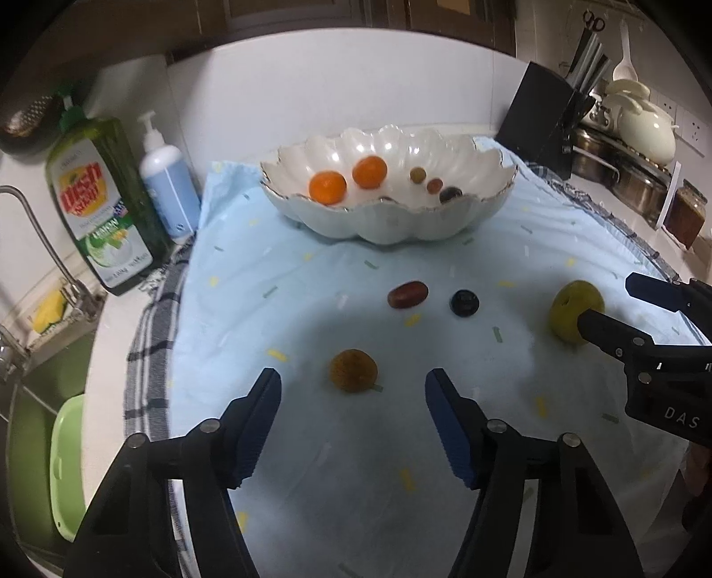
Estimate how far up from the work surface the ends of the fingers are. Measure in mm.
~34 millimeters
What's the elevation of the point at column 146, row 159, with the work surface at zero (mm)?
~122 millimeters
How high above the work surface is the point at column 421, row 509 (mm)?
~0 millimeters
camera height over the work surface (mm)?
~154 millimeters
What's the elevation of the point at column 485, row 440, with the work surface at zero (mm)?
~73 millimeters
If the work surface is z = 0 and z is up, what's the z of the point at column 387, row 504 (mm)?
~0 millimeters
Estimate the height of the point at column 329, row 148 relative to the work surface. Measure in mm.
~45 millimeters
